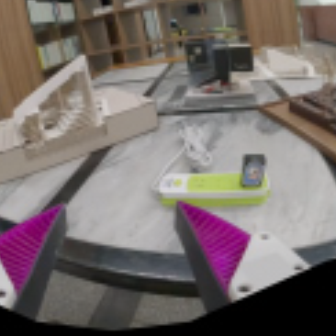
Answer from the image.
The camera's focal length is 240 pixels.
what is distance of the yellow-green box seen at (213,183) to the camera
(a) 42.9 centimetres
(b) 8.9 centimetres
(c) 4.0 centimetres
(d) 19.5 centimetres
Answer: a
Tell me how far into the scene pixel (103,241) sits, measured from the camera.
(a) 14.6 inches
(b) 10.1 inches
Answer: a
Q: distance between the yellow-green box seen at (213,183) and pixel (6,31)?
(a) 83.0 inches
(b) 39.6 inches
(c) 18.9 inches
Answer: a
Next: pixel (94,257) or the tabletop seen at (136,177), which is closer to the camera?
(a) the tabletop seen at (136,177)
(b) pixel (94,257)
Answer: b
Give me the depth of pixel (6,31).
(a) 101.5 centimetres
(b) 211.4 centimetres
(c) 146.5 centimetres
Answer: c
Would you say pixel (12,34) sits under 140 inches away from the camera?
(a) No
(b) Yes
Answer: b
